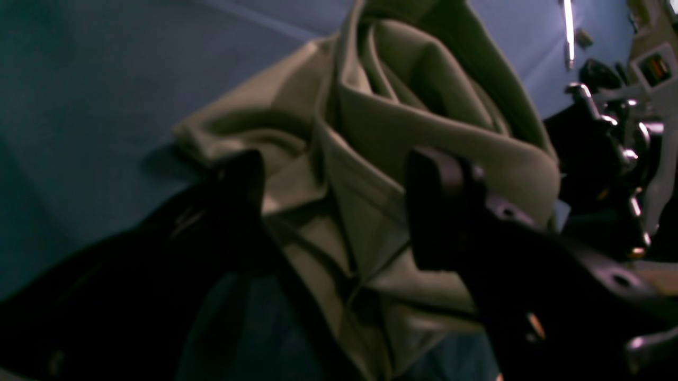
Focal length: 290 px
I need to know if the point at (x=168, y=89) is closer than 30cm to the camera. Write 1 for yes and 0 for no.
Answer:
1
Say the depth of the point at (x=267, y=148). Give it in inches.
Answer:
Roughly 6.3in from the viewpoint.
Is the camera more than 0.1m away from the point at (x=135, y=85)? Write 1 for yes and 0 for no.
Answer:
1
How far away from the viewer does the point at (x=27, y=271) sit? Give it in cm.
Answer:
Somewhere near 11.5cm.
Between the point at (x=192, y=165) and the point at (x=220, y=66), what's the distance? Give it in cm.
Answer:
Best guess: 6.2cm.
